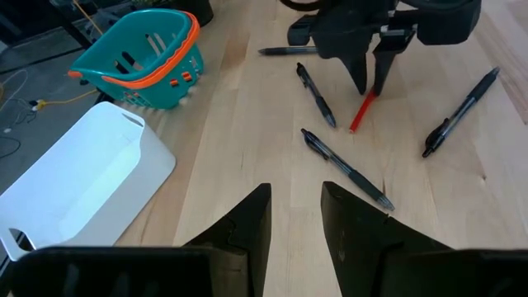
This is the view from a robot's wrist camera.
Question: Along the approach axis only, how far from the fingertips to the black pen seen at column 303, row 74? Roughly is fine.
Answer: 31 cm

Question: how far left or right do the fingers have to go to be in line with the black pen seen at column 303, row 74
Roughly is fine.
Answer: 4 cm to the right

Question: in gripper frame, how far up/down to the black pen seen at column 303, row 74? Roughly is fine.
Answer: 3 cm up

